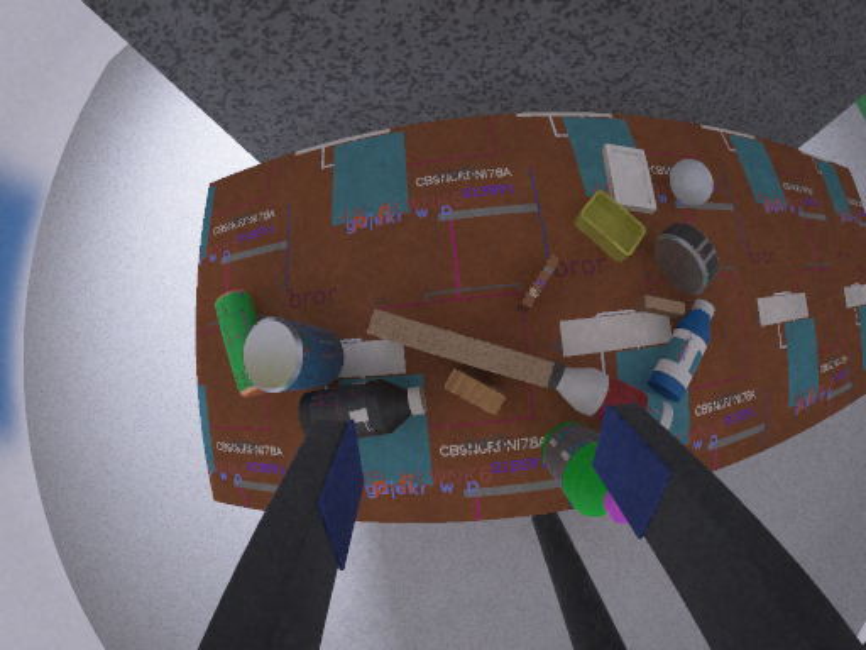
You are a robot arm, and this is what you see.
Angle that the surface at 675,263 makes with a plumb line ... 0 deg
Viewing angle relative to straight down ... 9 deg
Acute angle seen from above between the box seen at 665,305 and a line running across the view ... 9 deg
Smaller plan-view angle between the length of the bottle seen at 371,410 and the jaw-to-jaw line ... 10 deg
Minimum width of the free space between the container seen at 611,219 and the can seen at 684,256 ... 1.5 cm
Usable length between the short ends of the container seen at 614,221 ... 7.1 cm
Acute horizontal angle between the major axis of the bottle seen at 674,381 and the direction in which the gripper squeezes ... 53 deg
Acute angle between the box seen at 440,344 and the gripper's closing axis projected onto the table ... 19 deg
